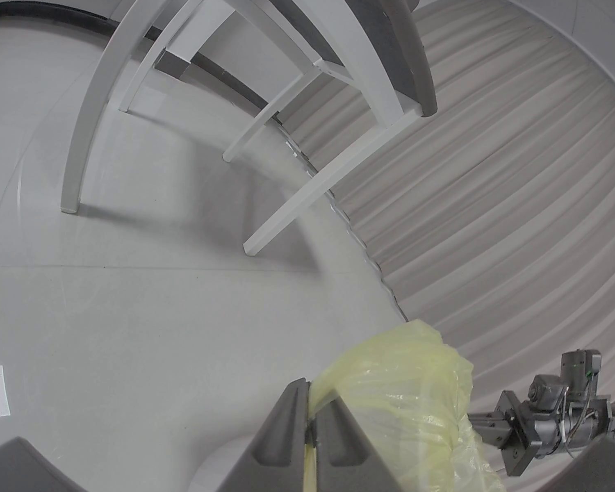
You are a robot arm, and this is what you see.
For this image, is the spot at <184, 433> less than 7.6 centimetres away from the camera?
No.
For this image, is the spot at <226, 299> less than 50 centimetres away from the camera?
Yes.
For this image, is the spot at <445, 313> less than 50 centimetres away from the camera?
No.
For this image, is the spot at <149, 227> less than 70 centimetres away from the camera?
Yes.
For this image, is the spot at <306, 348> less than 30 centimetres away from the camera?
No.
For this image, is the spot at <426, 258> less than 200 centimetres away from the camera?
Yes.
